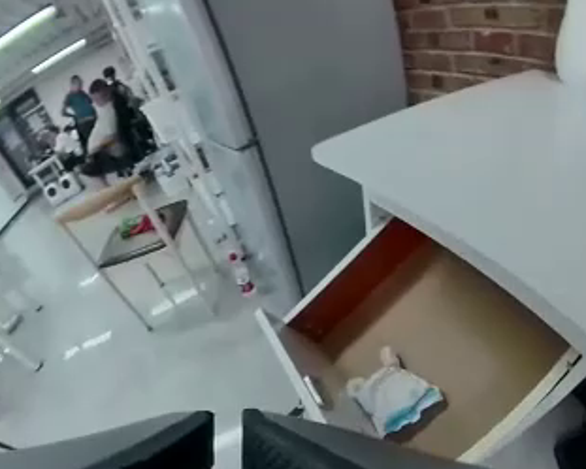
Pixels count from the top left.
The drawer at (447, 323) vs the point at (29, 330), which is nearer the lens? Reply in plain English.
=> That would be the drawer at (447, 323).
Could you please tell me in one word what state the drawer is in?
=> Open
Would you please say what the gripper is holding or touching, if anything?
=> Nothing at all
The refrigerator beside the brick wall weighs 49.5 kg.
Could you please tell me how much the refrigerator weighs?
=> The refrigerator weighs 49.5 kg.
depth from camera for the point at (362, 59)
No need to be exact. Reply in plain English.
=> The camera is 77 centimeters from the point at (362, 59).
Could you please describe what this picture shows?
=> A gripper's view of a white piece of furniture with a pulled-out drawer containing a small white and light blue item, with a refrigerator, a chair and several people in the room beyond.
